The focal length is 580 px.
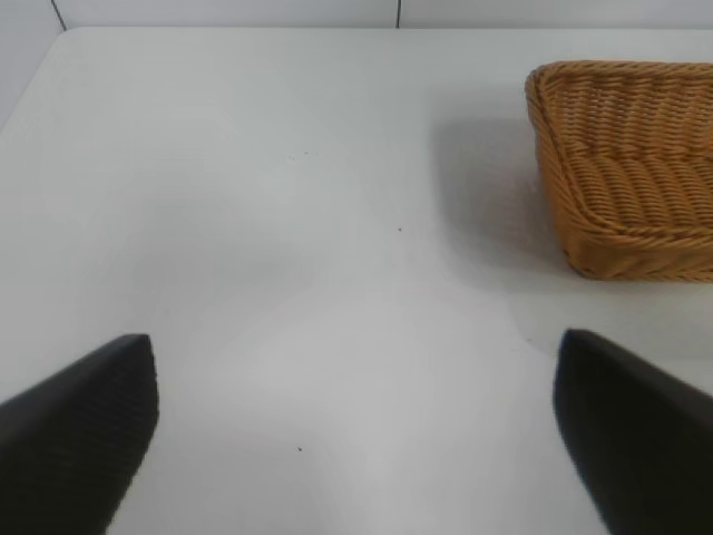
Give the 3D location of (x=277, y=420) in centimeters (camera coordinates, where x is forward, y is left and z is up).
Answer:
(37.8, 5.6, -11.0)

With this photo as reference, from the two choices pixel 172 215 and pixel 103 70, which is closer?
pixel 172 215

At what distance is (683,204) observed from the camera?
0.50 metres

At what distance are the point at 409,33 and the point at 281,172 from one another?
10.35 inches

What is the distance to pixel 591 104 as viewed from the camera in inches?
20.20

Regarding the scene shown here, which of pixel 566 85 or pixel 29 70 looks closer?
pixel 566 85

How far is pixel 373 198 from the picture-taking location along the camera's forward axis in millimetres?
504

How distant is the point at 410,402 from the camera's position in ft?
1.28

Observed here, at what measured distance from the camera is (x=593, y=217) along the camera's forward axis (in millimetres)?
394

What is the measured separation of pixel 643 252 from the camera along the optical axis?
1.306ft

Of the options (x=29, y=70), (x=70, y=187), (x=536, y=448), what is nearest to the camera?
(x=536, y=448)

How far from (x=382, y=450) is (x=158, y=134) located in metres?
0.36

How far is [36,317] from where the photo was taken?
16.44 inches

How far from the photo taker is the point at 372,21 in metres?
0.67

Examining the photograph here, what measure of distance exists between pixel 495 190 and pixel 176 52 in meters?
0.37

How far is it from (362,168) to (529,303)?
0.19 metres

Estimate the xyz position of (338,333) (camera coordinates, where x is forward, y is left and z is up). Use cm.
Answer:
(42.0, 1.9, -5.9)

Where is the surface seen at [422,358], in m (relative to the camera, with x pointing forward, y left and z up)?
(0.411, -0.042, -0.075)

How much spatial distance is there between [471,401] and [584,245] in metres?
0.14

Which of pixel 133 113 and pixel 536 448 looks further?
pixel 133 113

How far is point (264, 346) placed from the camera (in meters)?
0.41

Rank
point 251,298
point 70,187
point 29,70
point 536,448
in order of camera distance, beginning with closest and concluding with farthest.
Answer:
1. point 536,448
2. point 251,298
3. point 70,187
4. point 29,70

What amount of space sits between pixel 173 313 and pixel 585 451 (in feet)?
1.19
